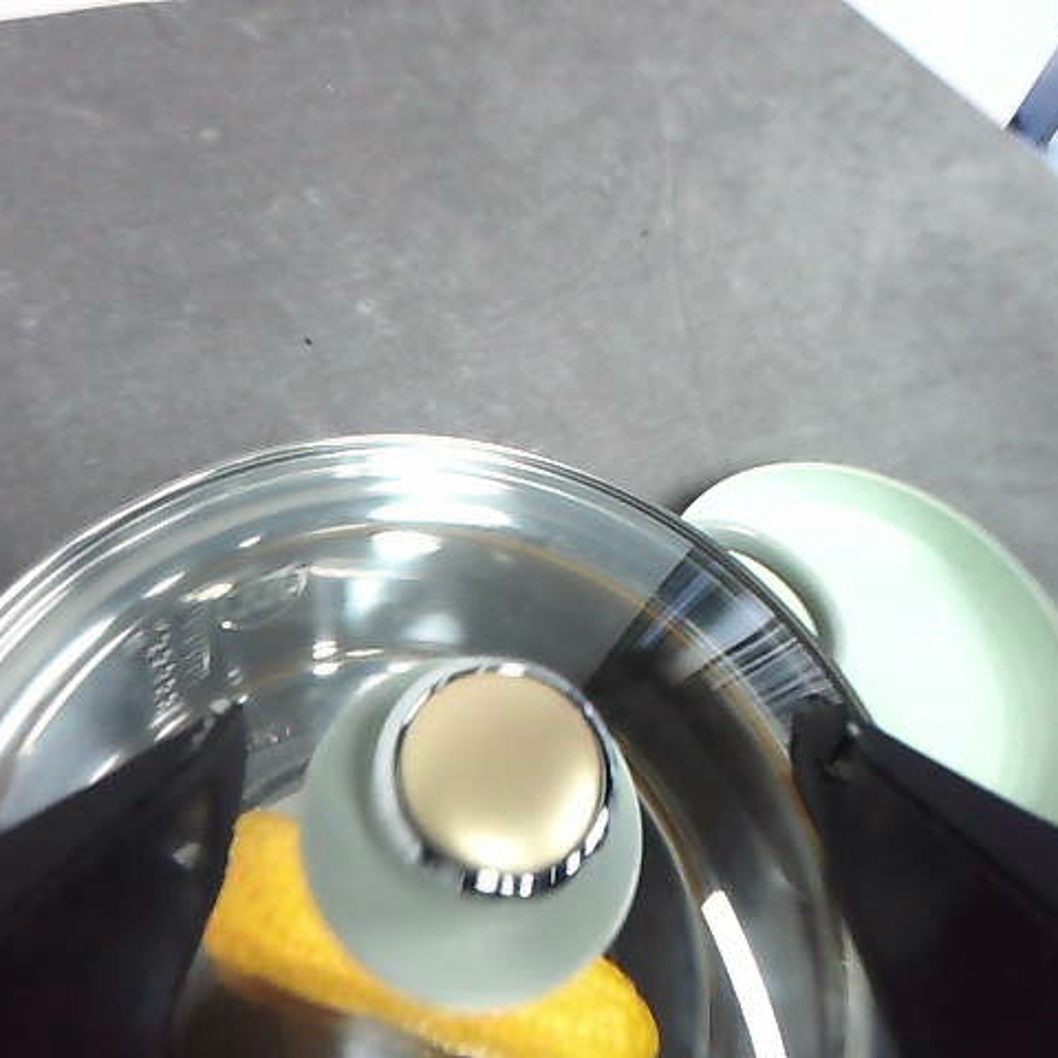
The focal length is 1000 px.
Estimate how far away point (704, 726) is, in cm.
29.8
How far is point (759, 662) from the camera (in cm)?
28.5
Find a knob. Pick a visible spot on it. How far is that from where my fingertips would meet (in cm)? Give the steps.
Where the fingertips would meet: pixel (531, 770), depth ≈ 12.3 cm
Knob: pixel (494, 827), depth ≈ 17.7 cm
Ahead = object depth - fingertip depth = 17.7 - 12.3 = 5.4 cm
Right of the fingertips ≈ -0.6 cm
Down from the fingertips ≈ 2.3 cm
Straight-line distance = √(ahead² + right² + down²) = √(5.4² + (-0.6)² + 2.3²) = 5.9 cm
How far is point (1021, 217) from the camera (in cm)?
71.2
